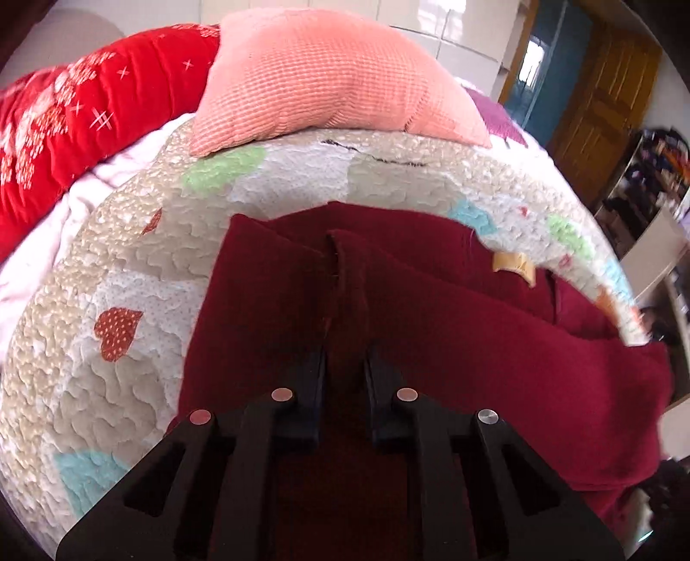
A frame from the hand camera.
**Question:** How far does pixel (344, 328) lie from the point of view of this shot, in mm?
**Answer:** Maybe 122 millimetres.

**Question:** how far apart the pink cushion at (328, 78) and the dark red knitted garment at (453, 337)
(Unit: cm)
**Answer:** 27.3 centimetres or so.

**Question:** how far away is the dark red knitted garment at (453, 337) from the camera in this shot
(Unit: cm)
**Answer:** I'd estimate 13.6 centimetres.

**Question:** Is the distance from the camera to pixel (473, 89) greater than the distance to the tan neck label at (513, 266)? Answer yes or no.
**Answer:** Yes

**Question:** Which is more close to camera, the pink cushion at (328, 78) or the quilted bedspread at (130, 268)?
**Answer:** The quilted bedspread is closest.

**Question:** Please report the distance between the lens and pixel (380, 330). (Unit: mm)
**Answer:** Approximately 133 millimetres.

